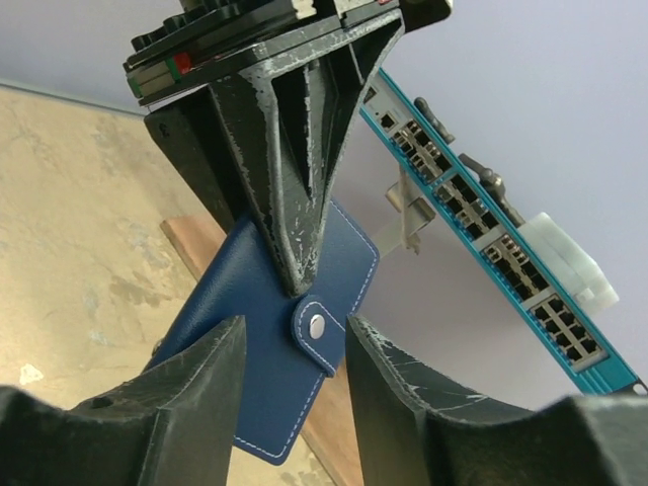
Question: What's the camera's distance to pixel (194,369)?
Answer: about 8.9 cm

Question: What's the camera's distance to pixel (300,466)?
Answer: about 48.1 cm

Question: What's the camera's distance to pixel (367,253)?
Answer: about 20.3 cm

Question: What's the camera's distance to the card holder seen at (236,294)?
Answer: about 14.9 cm

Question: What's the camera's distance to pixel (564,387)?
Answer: about 66.8 cm

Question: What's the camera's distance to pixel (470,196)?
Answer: about 40.6 cm

